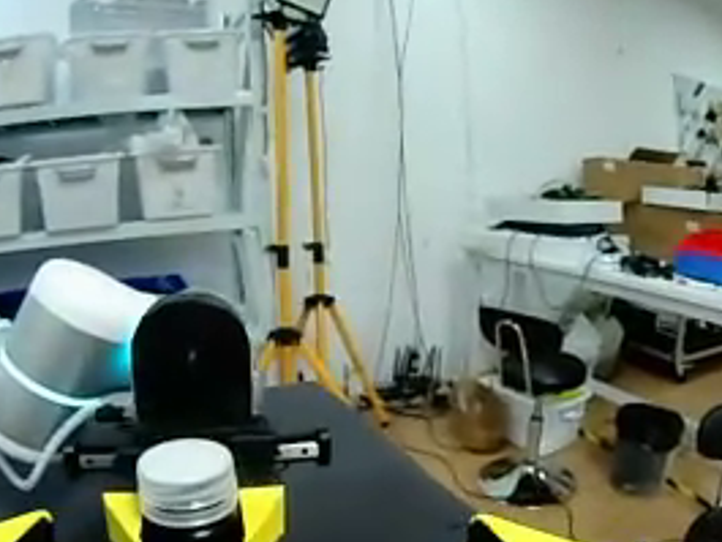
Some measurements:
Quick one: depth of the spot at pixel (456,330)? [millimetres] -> 2932
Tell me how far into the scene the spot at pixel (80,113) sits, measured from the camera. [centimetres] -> 164.0
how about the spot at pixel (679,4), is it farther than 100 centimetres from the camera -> Yes
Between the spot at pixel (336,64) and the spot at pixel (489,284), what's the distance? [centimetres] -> 132.0
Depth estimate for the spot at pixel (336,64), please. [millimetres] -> 2478
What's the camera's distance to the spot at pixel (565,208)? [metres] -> 2.172
